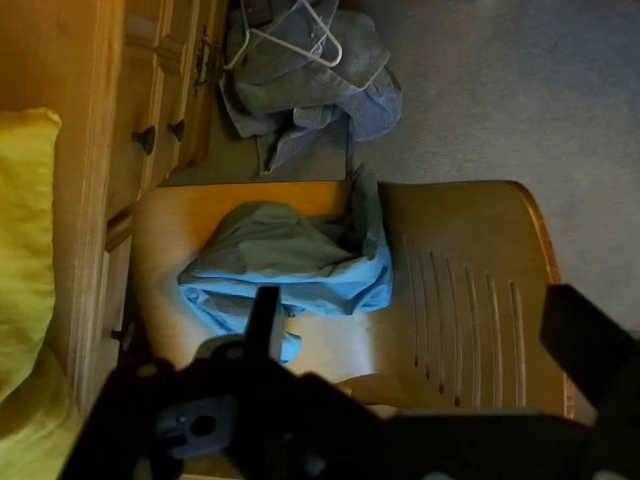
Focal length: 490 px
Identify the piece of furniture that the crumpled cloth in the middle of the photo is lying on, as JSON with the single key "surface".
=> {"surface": "chair"}
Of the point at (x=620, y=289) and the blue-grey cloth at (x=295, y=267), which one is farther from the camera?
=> The point at (x=620, y=289).
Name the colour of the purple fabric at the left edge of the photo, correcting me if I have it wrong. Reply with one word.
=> Yellow
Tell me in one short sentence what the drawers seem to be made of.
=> The drawers seem to be made of wood.
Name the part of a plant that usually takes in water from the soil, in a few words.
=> The roots
